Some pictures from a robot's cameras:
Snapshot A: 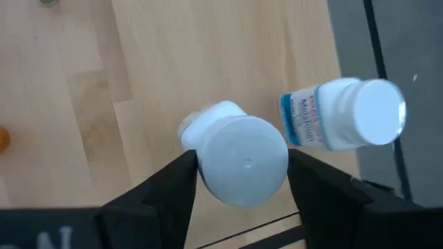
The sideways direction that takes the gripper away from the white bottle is left.
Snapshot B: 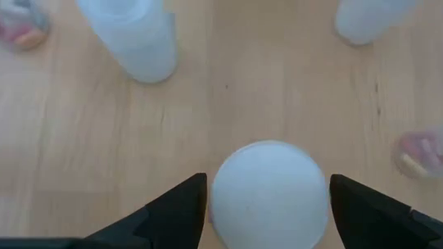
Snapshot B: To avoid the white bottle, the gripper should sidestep right.
